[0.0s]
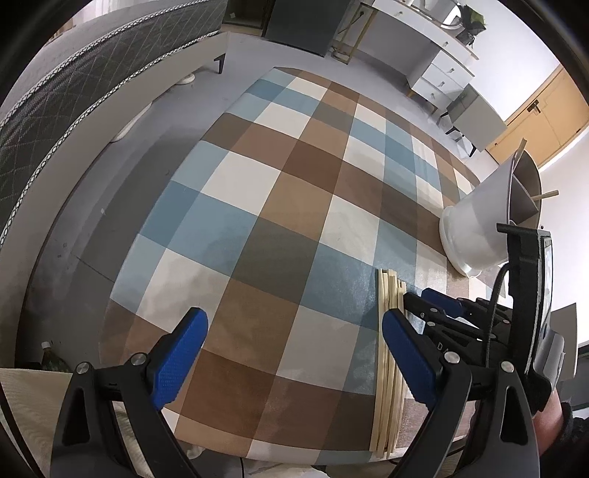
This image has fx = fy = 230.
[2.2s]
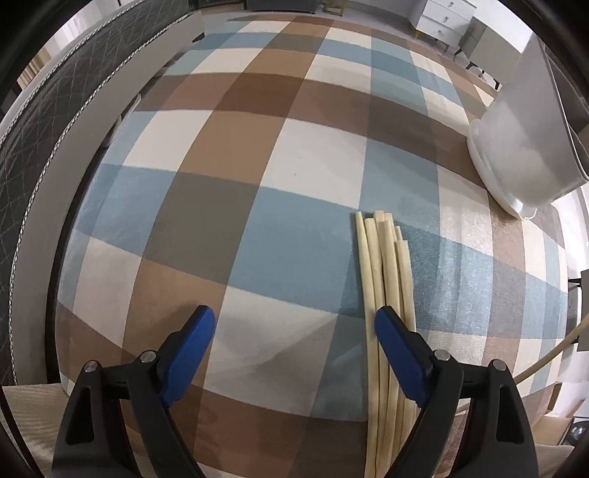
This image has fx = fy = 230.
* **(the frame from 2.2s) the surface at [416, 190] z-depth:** 14.0 cm.
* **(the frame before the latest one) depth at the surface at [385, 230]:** 24.8 cm.
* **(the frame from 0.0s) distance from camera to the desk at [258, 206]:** 21.3 cm.
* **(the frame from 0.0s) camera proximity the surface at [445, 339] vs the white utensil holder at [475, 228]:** The surface at [445, 339].
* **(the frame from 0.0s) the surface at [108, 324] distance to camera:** 13.5 cm.
